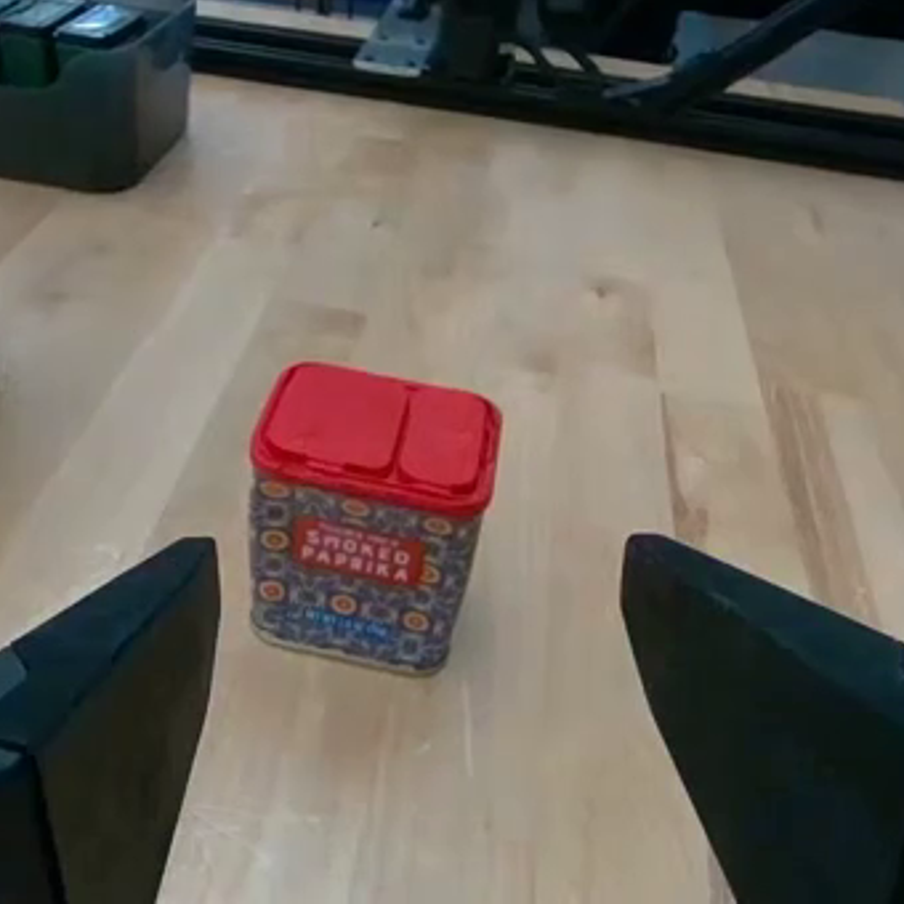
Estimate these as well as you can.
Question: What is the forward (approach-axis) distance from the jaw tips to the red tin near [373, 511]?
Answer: 4 in.

